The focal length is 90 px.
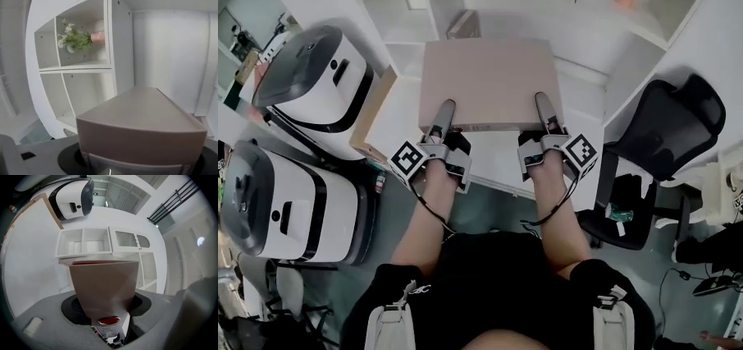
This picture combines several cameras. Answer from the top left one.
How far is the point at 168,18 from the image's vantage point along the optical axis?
1.143ft

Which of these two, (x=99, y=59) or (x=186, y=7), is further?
(x=99, y=59)

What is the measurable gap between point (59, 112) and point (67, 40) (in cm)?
64.3

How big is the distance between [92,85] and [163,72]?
0.52m

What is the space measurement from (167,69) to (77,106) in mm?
609

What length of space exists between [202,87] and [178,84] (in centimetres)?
15.3

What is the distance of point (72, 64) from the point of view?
56.5 cm

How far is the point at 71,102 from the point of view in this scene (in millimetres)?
586

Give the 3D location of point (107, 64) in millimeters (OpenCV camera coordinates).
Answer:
(-8, -87, 353)

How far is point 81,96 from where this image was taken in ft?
2.16

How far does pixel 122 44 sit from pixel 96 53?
0.31 metres

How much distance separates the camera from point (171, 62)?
0.42m

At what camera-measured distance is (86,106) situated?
699mm

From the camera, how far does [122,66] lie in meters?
0.40

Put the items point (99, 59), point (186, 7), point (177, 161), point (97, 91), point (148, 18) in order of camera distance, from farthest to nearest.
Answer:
1. point (97, 91)
2. point (99, 59)
3. point (148, 18)
4. point (186, 7)
5. point (177, 161)

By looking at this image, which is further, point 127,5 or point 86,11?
point 86,11

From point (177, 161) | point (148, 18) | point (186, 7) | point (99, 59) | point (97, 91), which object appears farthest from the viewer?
point (97, 91)

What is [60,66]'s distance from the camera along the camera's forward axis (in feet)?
1.67

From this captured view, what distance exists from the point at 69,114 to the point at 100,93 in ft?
1.19

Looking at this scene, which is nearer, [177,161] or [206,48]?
[177,161]

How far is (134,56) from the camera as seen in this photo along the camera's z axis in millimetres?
528

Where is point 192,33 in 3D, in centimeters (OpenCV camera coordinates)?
(40.6, -29.2, 30.5)

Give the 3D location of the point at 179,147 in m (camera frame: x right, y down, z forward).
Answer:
(0.038, 0.036, 0.037)
